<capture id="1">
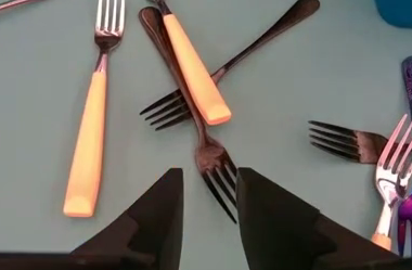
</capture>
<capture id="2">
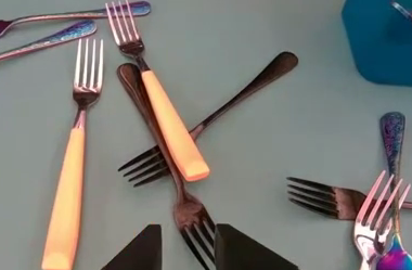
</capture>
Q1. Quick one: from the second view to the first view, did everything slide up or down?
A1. Up.

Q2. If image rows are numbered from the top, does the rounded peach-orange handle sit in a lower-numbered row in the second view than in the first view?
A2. No.

